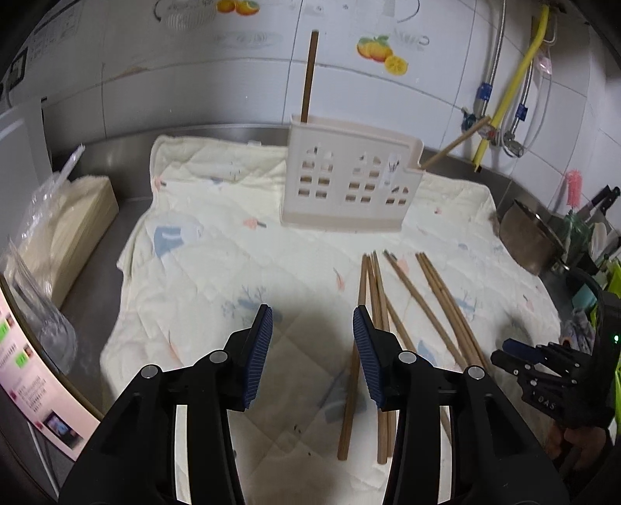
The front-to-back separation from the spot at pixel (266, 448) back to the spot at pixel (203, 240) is 6 inches.
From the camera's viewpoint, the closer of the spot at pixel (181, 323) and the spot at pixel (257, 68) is the spot at pixel (181, 323).
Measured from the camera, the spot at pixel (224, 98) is 12 inches away.
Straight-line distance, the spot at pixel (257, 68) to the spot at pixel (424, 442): 16 inches.
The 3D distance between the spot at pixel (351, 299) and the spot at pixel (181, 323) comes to 7 inches.
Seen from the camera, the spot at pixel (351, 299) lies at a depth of 10 inches.
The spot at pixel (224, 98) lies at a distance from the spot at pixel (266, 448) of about 17 inches.
